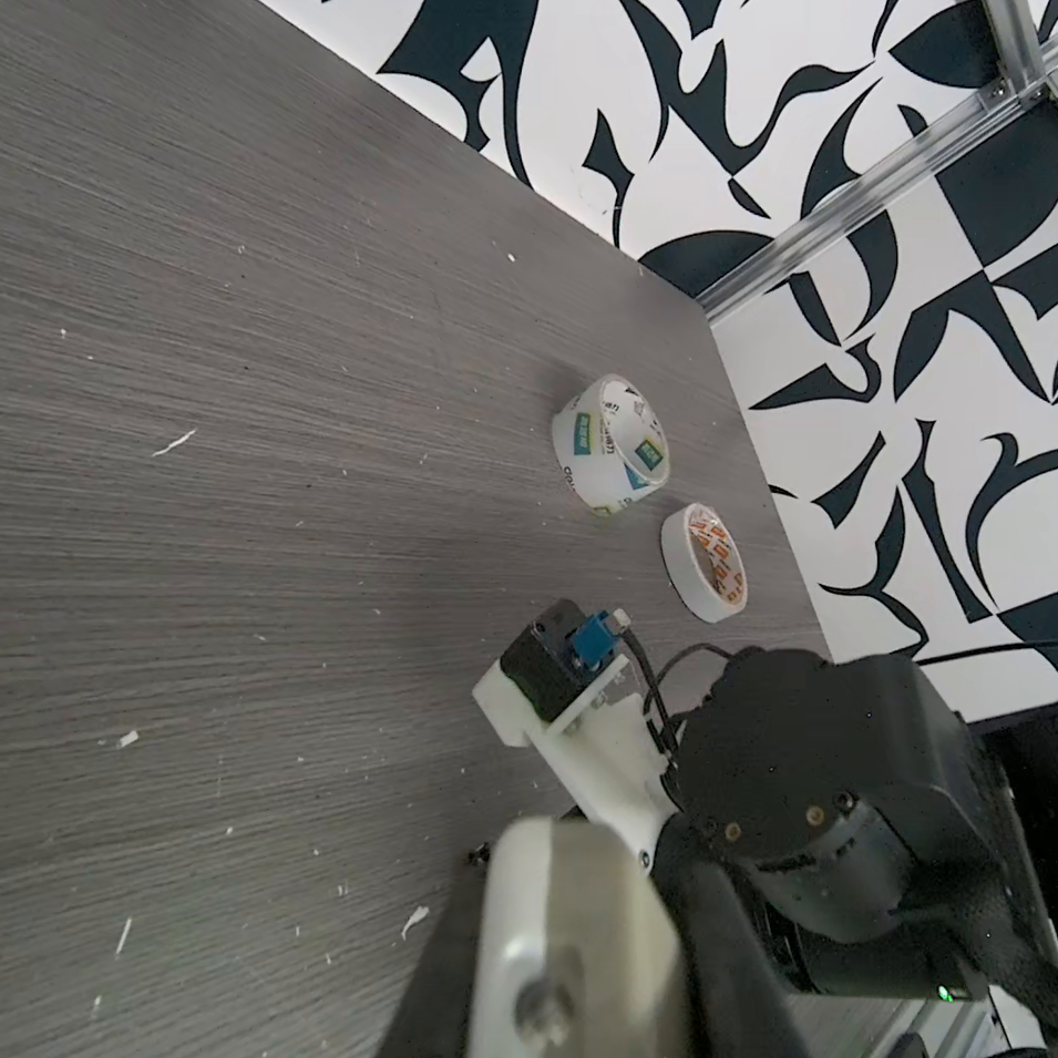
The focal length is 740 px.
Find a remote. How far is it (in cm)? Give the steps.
Location: (575, 1006)
Edges: (471, 999), (689, 1013)
Size in the image = √((689 − 471)² + (1013 − 999)²) = 218 px
Actual size ≈ 2.0 cm
Distance = focal length × actual size ÷ size in the image = 740 × 2.0 ÷ 218 = 6.8 cm
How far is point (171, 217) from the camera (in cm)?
36.4
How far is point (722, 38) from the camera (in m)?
0.674
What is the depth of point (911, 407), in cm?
84.3
